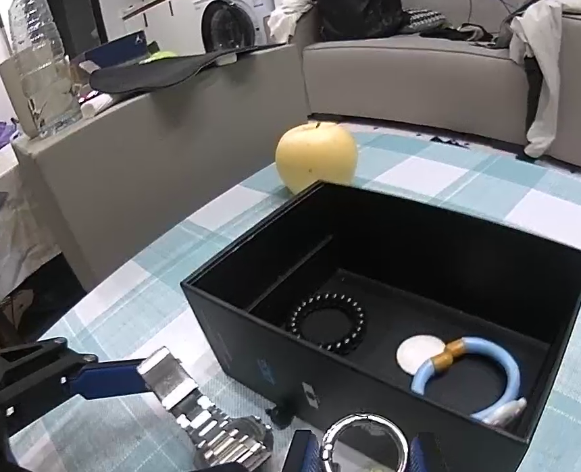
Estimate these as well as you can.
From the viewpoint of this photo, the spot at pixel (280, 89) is 53.9 centimeters away.
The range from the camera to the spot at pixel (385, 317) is 25.3 centimeters.
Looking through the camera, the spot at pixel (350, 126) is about 165.1 centimeters away.
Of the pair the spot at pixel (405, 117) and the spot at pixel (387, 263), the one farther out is the spot at pixel (405, 117).
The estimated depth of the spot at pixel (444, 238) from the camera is 22.4 centimeters.
